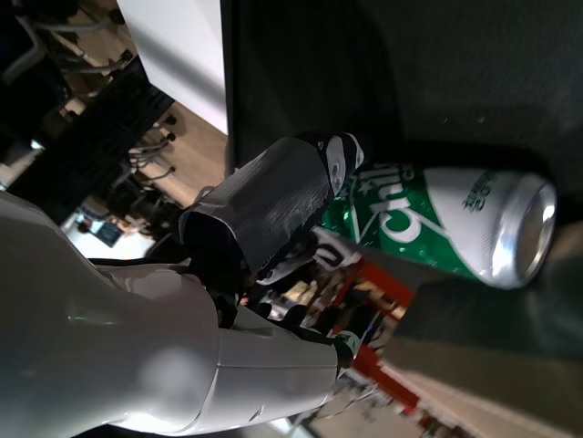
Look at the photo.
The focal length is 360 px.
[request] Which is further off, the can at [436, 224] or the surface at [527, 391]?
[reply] the can at [436, 224]
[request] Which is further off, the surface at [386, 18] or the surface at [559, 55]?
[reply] the surface at [386, 18]
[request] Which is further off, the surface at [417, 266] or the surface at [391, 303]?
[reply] the surface at [391, 303]
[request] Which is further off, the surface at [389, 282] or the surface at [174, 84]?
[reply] the surface at [389, 282]
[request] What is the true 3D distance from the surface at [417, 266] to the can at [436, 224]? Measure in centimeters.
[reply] approximately 15.0 centimeters
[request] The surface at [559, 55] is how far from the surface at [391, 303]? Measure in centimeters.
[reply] approximately 135.4 centimeters
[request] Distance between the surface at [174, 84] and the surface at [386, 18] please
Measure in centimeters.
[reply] approximately 21.7 centimeters
